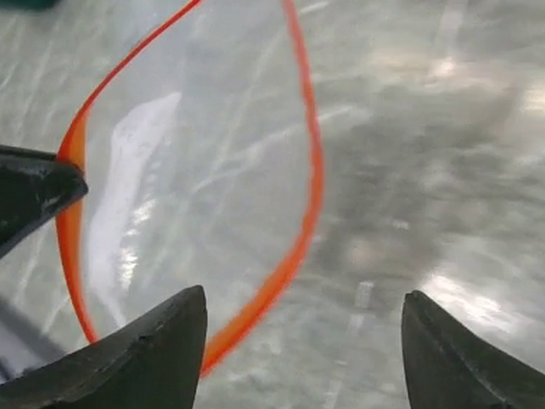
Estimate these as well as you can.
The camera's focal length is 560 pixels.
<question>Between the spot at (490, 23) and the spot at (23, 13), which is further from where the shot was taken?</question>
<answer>the spot at (23, 13)</answer>
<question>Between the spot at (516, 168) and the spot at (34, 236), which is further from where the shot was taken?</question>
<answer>the spot at (34, 236)</answer>
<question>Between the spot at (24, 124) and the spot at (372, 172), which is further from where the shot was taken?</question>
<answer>the spot at (24, 124)</answer>
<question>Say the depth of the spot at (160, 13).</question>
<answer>449 mm</answer>
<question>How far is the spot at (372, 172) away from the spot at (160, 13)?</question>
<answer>227 mm</answer>
